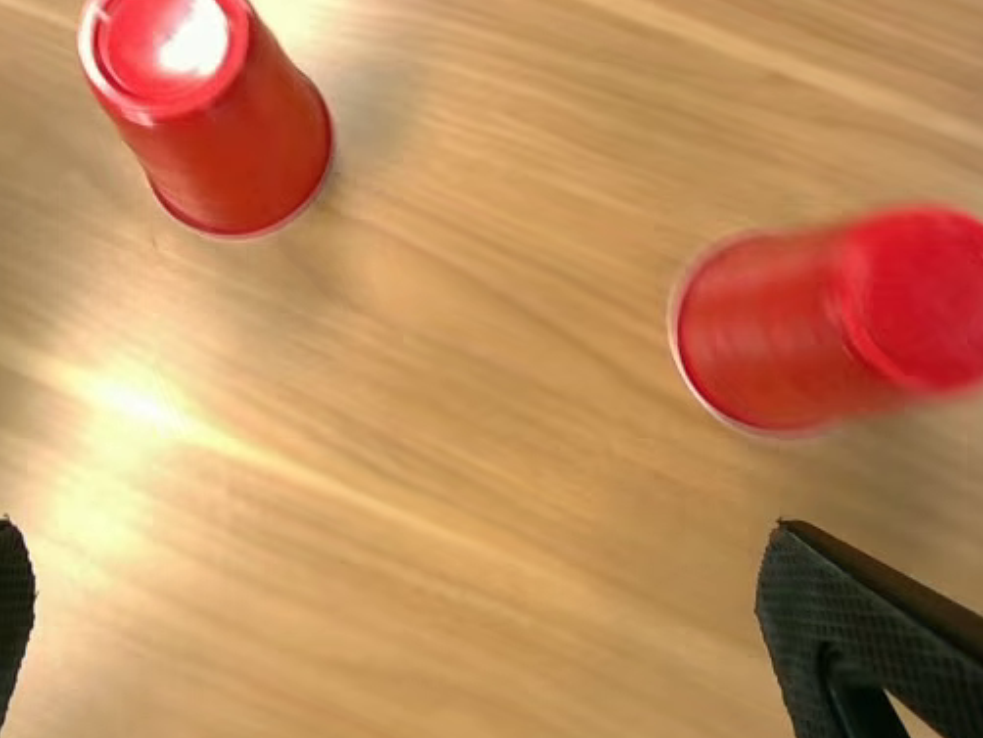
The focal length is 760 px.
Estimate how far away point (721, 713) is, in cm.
32.8
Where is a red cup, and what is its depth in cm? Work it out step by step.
Position in the image: (809, 329)
Edges: (835, 228), (865, 412)
Span in pixels = sqrt((865 - 835)**2 + (412 - 228)**2) = 186 px
Actual span ~ 6.7 cm
Depth = focal length * actual span / span in pixels = 760 * 6.7 / 186 = 27.4 cm
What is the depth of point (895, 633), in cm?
6.9
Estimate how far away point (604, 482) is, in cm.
34.5
